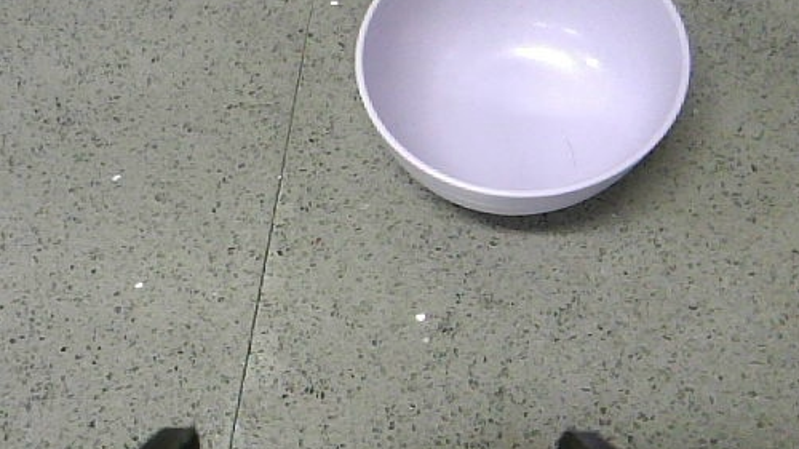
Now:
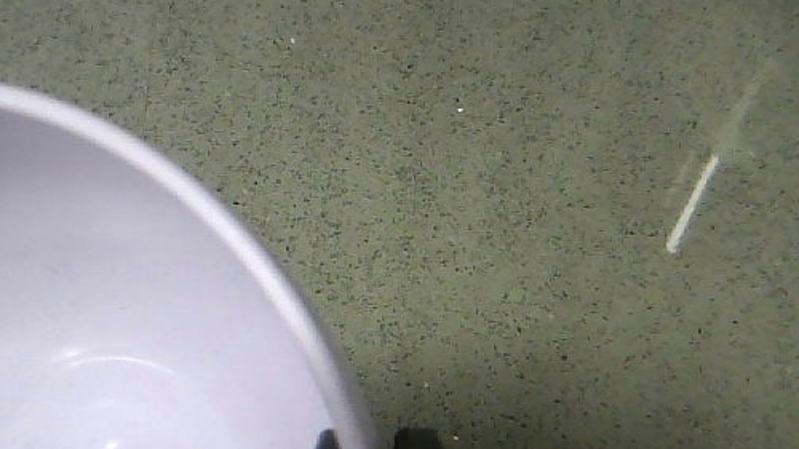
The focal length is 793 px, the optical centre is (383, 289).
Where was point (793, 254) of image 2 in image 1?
out of view
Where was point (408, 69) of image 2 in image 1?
out of view
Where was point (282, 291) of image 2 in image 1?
moved
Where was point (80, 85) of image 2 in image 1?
out of view
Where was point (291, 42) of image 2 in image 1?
out of view
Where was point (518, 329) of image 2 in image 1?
[749, 168]
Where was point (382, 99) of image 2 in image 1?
out of view
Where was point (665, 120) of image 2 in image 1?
out of view
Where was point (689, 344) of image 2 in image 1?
out of view
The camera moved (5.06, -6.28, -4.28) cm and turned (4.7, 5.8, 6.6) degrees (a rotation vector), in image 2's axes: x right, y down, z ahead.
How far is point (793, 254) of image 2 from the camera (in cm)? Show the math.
Same point in image 1: out of view, so can't triangulate
Depth ≈ 44.5 cm
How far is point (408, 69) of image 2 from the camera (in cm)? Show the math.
Same point in image 1: out of view, so can't triangulate
Depth ≈ 50.9 cm
